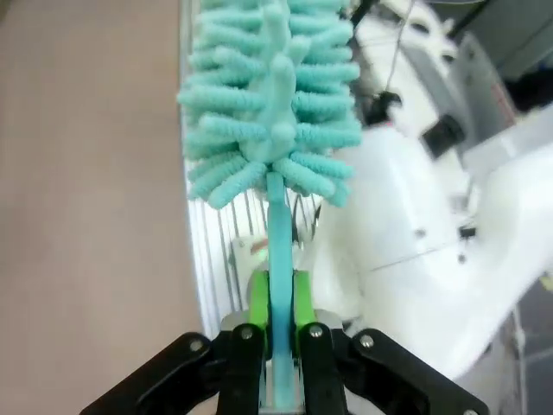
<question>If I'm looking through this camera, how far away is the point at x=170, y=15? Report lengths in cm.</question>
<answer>Close to 53.5 cm.</answer>
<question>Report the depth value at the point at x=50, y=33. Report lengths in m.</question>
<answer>It's about 0.426 m away.</answer>
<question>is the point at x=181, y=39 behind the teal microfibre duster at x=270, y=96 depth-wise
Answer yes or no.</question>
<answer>Yes.</answer>
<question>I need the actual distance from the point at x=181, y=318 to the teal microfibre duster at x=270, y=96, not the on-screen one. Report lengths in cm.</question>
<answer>My estimate is 35.1 cm.</answer>
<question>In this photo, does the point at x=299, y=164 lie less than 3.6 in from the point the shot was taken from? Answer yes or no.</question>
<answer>No.</answer>
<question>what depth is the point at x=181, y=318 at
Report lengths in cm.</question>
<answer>Roughly 38.6 cm from the viewpoint.</answer>
